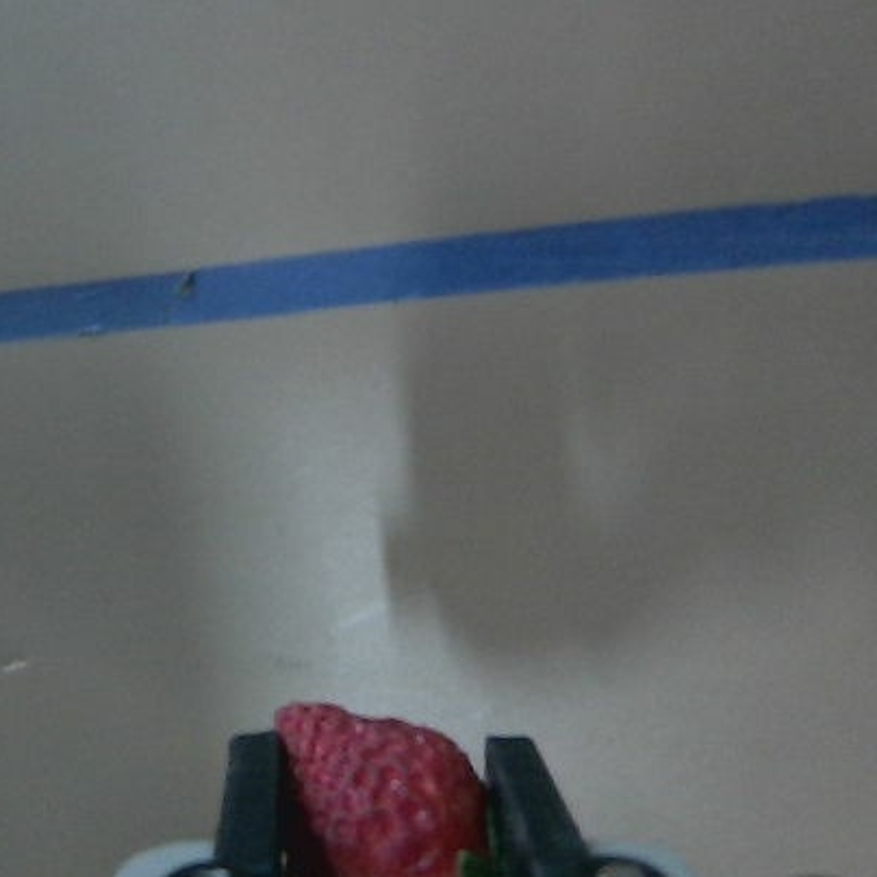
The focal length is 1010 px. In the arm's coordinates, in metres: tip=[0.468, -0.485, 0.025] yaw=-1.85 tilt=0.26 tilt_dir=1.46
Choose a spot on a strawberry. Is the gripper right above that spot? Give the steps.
Strawberry: at (374, 825)
Where the gripper would land: (383, 798)
Gap right in the image ~ 0.004 m
Gap up in the image ~ 0.009 m, ignoring height (the point only appears below the landing spot because of the viewpoint)
Image right, in the arm's axes = (cos(yaw), sin(yaw)) = (cos(-1.85), sin(-1.85)) = (-0.276, -0.961)
Image up, in the arm's axes = (-sin(yaw), cos(yaw)) = (0.961, -0.276)
Move = gap right * image right + gap up * image up = 0.004 * (-0.276, -0.961) + 0.009 * (0.961, -0.276) = (0.008, -0.006) m
New position = tip + move = (0.468, -0.485) + (0.008, -0.006) = (0.476, -0.491) m
Length of the move = sqrt(0.008**2 + (-0.006)**2) = 0.010 m
Lined up (within 0.02 m)? 0.010 < 0.02, so yes
